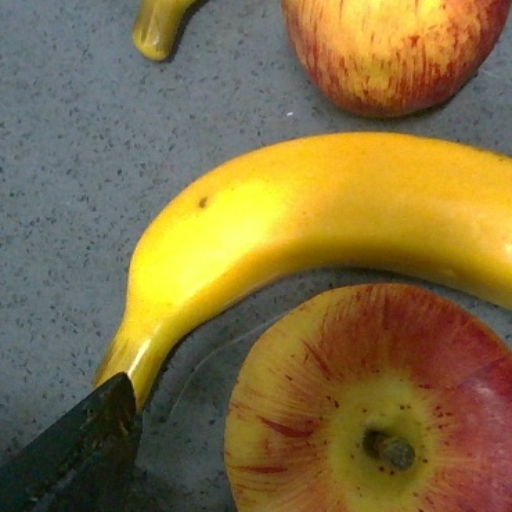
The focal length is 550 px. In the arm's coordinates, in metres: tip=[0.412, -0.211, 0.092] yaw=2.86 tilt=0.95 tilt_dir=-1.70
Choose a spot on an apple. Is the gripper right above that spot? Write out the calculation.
Apple: at (386, 449)
Spot straight below the gripper: (358, 388)
Offset right in the picture ≈ 0.005 m
Offset up in the picture ≈ -0.011 m
Picture right, in the arm's axes = (cos(yaw), sin(yaw)) = (cos(2.86), sin(2.86)) = (-0.961, 0.278)
Picture up, in the arm's axes = (-sin(yaw), cos(yaw)) = (-0.278, -0.961)
Move = offset right × picture right + offset up × picture up = 0.005 × (-0.961, 0.278) + (-0.011) × (-0.278, -0.961) = (-0.002, 0.012) m
Target = tip + move = (0.412, -0.211) + (-0.002, 0.012) = (0.410, -0.199) m
Length of the move = √((-0.002)² + 0.012²) = 0.012 m
Lined up (within 0.02 m)? 0.012 < 0.02, so yes
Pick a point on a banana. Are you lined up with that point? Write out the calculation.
Banana: at (494, 227)
Spot straight below the gripper: (358, 388)
Offset right in the picture ≈ 0.034 m
Offset up in the picture ≈ 0.045 m
Picture right, in the arm's axes = (cos(yaw), sin(yaw)) = (cos(2.86), sin(2.86)) = (-0.961, 0.278)
Picture up, in the arm's axes = (-sin(yaw), cos(yaw)) = (-0.278, -0.961)
Move = offset right × picture right + offset up × picture up = 0.034 × (-0.961, 0.278) + 0.045 × (-0.278, -0.961) = (-0.045, -0.034) m
Target = tip + move = (0.412, -0.211) + (-0.045, -0.034) = (0.367, -0.245) m
Length of the move = √((-0.045)² + (-0.034)²) = 0.056 m
Lined up (within 0.02 m)? 0.056 ≥ 0.02, so no
